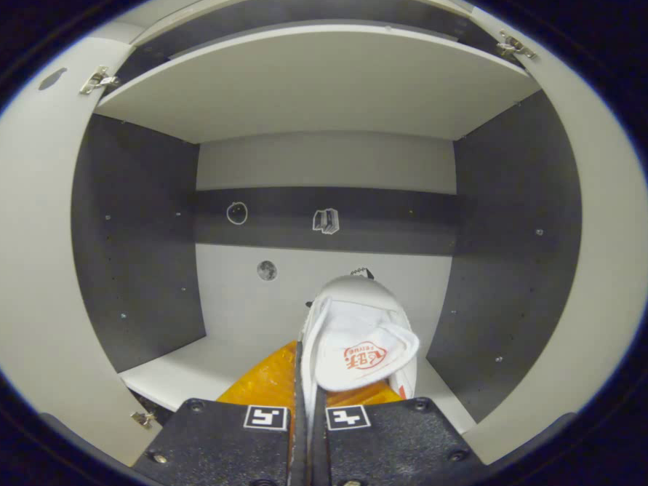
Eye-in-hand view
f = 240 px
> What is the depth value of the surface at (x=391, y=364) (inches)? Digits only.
4.1
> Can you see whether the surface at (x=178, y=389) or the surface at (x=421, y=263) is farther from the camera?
surface at (x=421, y=263)
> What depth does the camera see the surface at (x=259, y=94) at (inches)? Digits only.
8.8
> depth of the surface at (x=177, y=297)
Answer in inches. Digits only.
14.0
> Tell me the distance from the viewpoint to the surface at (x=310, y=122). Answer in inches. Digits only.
12.9
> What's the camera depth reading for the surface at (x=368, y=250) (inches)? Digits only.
15.2
